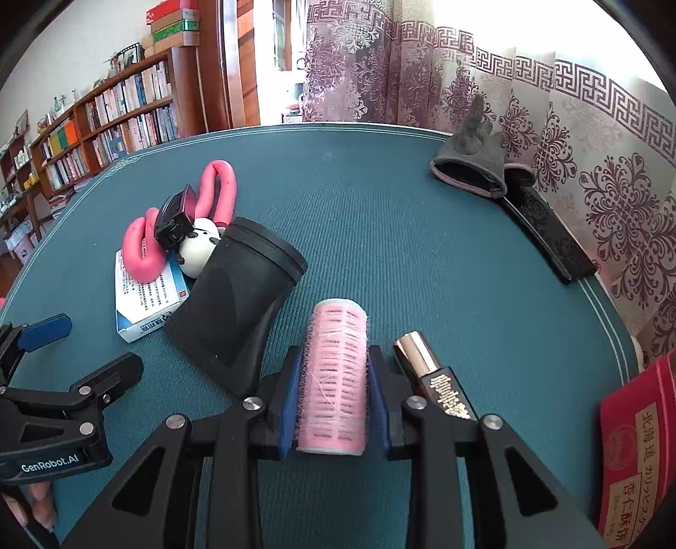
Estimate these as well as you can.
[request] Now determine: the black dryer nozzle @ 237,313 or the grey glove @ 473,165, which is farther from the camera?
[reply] the grey glove
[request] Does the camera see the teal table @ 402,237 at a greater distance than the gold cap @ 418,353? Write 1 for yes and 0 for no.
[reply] 1
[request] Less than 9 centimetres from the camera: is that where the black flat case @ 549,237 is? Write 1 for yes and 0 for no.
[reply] 0
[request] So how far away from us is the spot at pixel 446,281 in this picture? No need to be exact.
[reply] 16 centimetres
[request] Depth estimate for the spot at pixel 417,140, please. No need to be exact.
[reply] 34 centimetres
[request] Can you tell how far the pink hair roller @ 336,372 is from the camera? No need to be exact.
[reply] 10 centimetres
